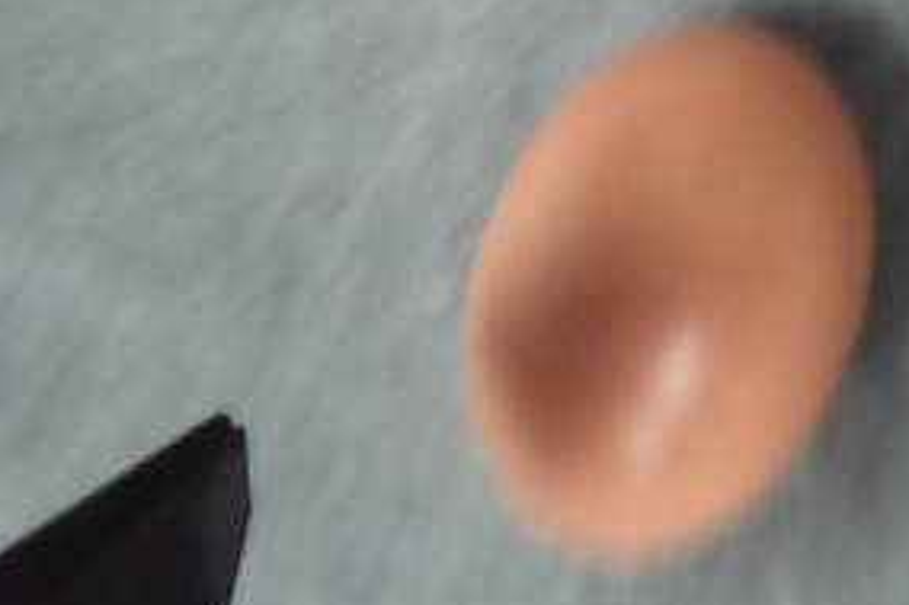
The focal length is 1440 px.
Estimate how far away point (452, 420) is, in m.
0.188
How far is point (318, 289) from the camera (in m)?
0.196
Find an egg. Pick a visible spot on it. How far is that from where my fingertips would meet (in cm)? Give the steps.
Where the fingertips would meet: at (622, 457), depth ≈ 12.3 cm
Egg: at (667, 292), depth ≈ 14.8 cm
Ahead = object depth - fingertip depth = 14.8 - 12.3 = 2.5 cm
Right of the fingertips ≈ 0.5 cm
Down from the fingertips ≈ -1.1 cm
Total distance = √(ahead² + right² + down²) = √(2.5² + 0.5² + (-1.1)²) = 2.8 cm
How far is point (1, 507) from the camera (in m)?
0.201
